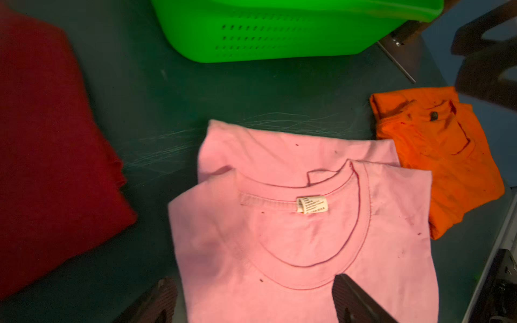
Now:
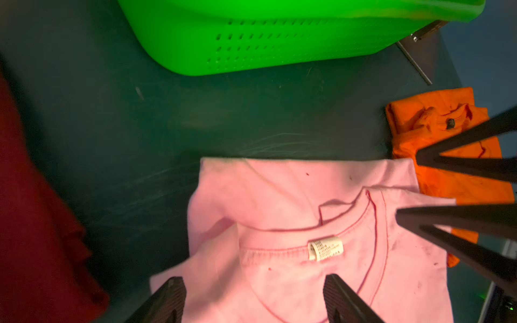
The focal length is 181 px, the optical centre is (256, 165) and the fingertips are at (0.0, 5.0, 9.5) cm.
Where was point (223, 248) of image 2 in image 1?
[224, 184]
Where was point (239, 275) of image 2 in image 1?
[237, 211]
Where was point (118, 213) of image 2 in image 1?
[145, 158]
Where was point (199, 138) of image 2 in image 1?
[208, 110]
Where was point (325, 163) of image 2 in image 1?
[313, 138]
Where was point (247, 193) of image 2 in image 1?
[245, 151]
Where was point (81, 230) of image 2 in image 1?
[120, 162]
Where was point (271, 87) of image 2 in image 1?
[267, 76]
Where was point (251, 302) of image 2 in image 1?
[246, 235]
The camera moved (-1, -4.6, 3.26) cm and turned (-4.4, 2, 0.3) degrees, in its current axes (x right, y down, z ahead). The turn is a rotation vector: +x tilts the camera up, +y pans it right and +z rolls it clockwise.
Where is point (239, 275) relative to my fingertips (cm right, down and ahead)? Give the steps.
Match in image 1: (237, 211)
Lens distortion: small
With the camera's turn undone = (237, 211) rotated by (4.4, -2, -0.3) degrees = (231, 197)
Shift in y = 197 − 275 = -78 px
Pixels from centre = 197 − 165 = 32 px
Depth = (focal length × move down − pixels from centre × move ahead) / shift = (181 × (-4.6) − 32 × 3.26) / (-78) = (-832.6 − 104.32) / (-78) = -936.92 / (-78) = 12.0 cm
Right of the camera ≈ -1.1 cm
Down from the camera ≈ 6.8 cm
Offset = (right, down, depth) − fingertips = (-1.1, 6.8, 12.0) − (0.0, 5.0, 9.5) = (-1.1, 1.8, 2.5) cm
Between the fingers? no
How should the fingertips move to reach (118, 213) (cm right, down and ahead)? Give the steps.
Match in image 1: (145, 158)
Lens distortion: small
With the camera's turn undone = (145, 158) rotated by (4.4, -2, -0.3) degrees = (135, 144)
Shift in y = 144 − 213 = -69 px
Pixels from centre = 144 − 165 = -21 px
Depth = (focal length × move down − pixels from centre × move ahead) / shift = (181 × (-4.6) − (-21) × 3.26) / (-69) = (-832.6 − (-68.46)) / (-69) = -764.14 / (-69) = 11.1 cm
Right of the camera ≈ -8.5 cm
Down from the camera ≈ 2.7 cm
Offset = (right, down, depth) − fingertips = (-8.5, 2.7, 11.1) − (0.0, 5.0, 9.5) = (-8.5, -2.3, 1.6) cm
Between the fingers? no
